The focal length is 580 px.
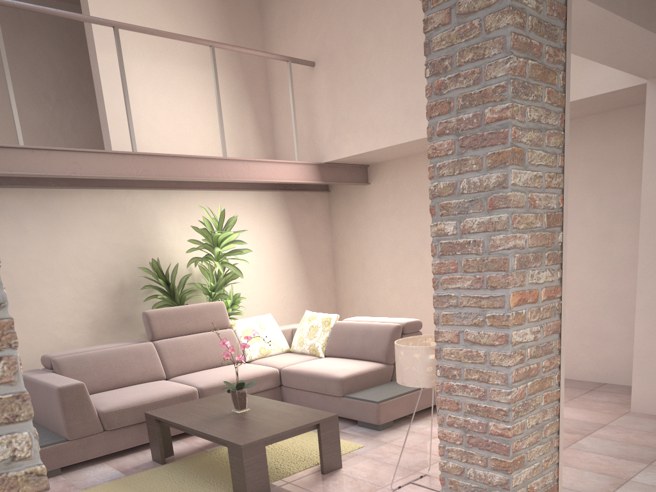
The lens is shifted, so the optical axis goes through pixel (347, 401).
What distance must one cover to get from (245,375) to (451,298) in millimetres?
2642

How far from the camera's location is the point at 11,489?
1162mm

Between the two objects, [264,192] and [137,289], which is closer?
[137,289]

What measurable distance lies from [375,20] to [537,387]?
14.5 feet

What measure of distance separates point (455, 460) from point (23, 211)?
14.4 feet

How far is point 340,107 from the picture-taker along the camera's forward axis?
5831mm

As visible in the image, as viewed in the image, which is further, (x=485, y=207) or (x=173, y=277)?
(x=173, y=277)

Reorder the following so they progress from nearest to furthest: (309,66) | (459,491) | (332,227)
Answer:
(459,491), (309,66), (332,227)

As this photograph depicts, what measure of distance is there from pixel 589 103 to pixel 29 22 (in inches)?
235

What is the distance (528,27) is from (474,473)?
1789 mm

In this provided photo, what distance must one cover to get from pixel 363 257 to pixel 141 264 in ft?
8.52

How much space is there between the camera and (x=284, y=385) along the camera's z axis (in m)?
5.01

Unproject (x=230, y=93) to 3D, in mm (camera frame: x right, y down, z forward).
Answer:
(-1253, -3305, 6232)

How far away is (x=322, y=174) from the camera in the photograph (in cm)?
621

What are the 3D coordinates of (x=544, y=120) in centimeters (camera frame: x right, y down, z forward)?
(78, -112, 231)

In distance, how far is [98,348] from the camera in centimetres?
469

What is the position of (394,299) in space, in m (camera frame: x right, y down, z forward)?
(0.55, -1.19, 6.79)

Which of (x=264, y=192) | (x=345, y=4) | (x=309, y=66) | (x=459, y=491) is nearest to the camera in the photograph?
(x=459, y=491)

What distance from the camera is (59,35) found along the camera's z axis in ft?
21.6

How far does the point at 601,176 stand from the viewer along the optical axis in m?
4.82

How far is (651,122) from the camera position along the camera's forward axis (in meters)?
3.80

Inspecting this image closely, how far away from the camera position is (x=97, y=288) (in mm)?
5468

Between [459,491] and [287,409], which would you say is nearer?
[459,491]
